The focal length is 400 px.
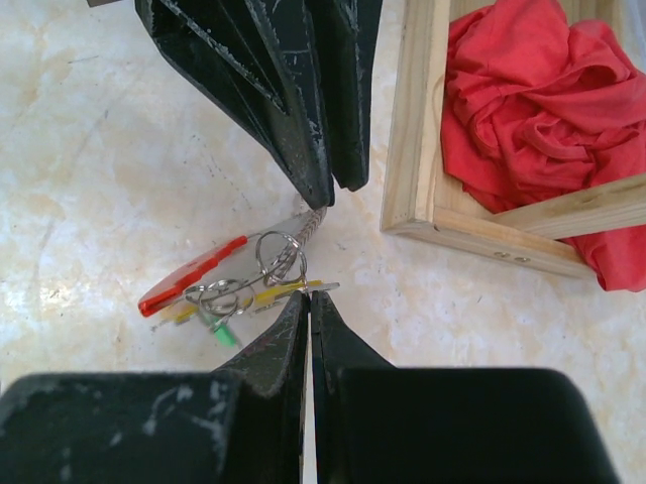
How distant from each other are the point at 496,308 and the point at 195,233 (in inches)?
10.79

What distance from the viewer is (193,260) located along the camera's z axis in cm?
27.4

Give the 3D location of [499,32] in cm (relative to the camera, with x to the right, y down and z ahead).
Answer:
(14.6, -17.6, 32.4)

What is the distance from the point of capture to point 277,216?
11.93 inches

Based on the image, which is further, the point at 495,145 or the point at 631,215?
the point at 495,145

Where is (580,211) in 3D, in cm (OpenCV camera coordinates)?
(17.5, -2.3, 26.6)

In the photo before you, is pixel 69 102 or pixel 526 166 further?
pixel 526 166

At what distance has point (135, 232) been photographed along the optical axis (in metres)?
0.266

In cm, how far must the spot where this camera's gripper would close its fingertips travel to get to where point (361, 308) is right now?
17.4

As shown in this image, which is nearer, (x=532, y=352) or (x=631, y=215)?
(x=631, y=215)

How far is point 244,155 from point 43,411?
28.4 cm

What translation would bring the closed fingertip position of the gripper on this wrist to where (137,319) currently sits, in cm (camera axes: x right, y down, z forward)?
(-11.8, 2.8, 10.9)

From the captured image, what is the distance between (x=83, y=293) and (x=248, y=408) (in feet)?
0.856

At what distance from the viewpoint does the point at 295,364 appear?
80 millimetres

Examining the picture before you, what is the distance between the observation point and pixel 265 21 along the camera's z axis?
0.094 metres

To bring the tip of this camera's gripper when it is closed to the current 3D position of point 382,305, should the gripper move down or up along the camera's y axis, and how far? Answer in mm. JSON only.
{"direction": "down", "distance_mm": 29}

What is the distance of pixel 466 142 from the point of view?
345 mm

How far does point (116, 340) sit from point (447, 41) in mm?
335

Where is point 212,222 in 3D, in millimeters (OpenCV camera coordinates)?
(-80, -17, 285)

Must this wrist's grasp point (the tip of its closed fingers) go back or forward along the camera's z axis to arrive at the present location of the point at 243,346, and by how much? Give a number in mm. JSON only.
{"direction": "forward", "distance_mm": 132}

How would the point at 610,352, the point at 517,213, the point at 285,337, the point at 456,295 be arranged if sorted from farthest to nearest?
the point at 610,352
the point at 456,295
the point at 517,213
the point at 285,337

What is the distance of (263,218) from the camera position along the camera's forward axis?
299mm

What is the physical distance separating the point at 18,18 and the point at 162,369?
25.2cm

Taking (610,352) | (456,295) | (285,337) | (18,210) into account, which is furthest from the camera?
(610,352)

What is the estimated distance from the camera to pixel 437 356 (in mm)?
336

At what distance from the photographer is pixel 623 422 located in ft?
1.324

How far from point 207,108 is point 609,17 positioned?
0.445 m
